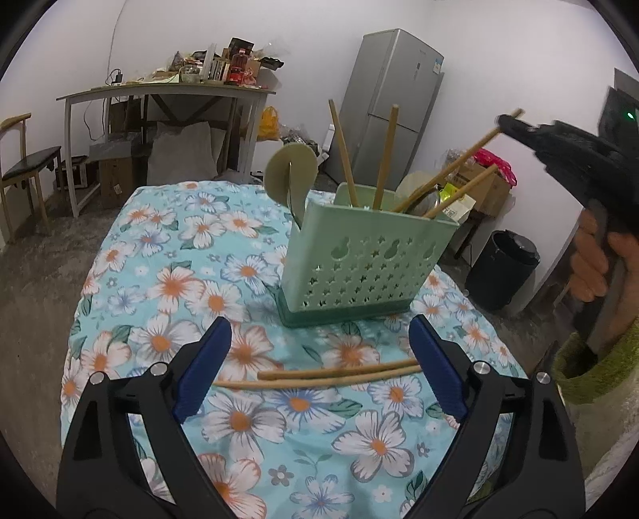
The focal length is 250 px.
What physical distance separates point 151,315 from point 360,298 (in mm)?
222

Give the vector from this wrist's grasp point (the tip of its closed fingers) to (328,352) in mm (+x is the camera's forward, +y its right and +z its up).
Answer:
(96, 8, -61)

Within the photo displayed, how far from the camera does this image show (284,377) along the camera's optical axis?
19.5 cm

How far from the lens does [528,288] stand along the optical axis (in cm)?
125.5

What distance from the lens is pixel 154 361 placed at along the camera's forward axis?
158 millimetres

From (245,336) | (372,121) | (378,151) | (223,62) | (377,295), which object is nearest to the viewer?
(245,336)

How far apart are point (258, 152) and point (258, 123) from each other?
825 mm

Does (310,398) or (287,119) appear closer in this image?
(310,398)

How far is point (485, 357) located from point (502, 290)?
1232 mm

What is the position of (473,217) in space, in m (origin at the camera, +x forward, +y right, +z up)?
(1.546, 1.122, 0.267)

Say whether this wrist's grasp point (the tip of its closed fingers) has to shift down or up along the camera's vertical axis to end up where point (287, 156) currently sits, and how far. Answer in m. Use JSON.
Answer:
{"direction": "up", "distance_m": 0.119}

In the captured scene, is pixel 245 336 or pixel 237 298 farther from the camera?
pixel 237 298

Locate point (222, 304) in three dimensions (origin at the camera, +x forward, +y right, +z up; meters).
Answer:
(0.228, -0.099, -0.050)

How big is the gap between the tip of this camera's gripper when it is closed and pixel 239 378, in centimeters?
11.1

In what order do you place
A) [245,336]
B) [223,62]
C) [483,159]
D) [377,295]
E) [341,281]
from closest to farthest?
1. [245,336]
2. [341,281]
3. [377,295]
4. [223,62]
5. [483,159]

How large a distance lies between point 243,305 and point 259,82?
234.9 centimetres

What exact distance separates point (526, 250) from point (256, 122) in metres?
1.68

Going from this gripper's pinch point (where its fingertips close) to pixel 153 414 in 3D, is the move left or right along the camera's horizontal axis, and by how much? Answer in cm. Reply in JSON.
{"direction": "left", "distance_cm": 4.7}

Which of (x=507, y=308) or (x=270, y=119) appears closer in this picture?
(x=507, y=308)

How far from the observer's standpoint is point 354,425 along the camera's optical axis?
171 millimetres

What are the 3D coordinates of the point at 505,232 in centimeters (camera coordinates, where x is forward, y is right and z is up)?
(127.1, 120.5, 13.8)

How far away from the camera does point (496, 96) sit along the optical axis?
129.2cm

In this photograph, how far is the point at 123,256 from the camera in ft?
0.79

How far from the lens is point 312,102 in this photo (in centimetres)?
211.5

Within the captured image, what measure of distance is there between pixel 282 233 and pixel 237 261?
0.10m

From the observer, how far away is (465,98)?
62.12 inches

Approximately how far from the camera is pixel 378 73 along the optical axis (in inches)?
64.38
